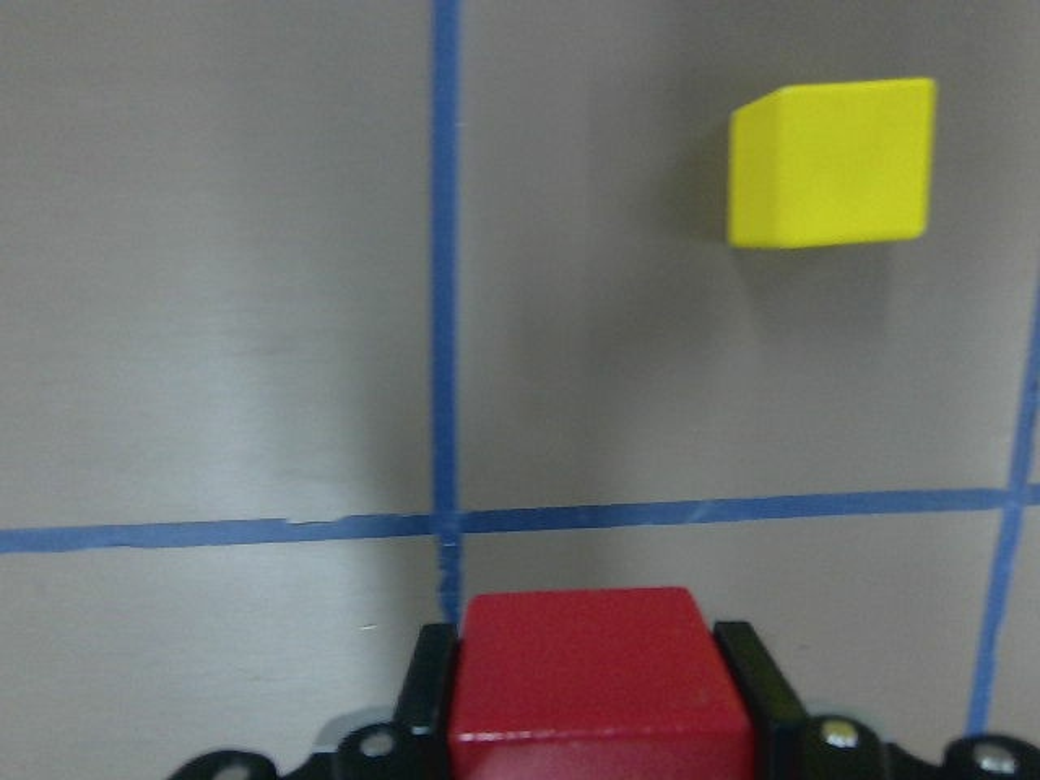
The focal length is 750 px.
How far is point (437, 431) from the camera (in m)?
0.297
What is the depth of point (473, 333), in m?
0.290
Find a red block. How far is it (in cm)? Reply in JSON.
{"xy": [582, 683], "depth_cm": 12.5}
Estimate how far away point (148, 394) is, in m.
0.285
